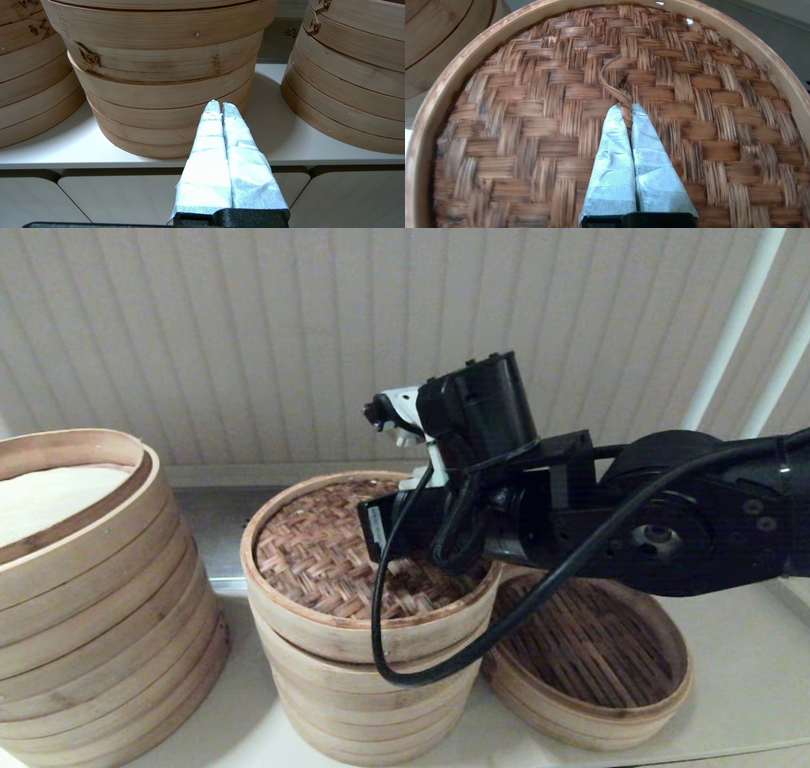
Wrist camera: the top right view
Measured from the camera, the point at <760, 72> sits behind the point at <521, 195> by 3.4cm.
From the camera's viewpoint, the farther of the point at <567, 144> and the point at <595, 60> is the point at <595, 60>.
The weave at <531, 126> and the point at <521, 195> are 4.5cm apart.
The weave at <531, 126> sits 14.3cm from the camera.
